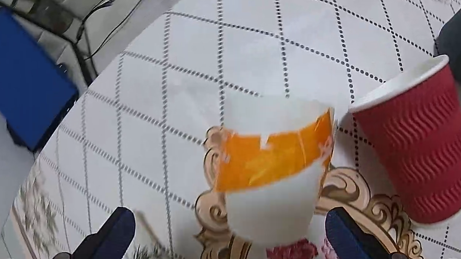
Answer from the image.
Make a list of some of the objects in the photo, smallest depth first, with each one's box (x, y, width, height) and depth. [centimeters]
white orange paper cup: [215, 96, 119, 150]; 12.0 cm
white paper cup: [225, 96, 109, 150]; 12.7 cm

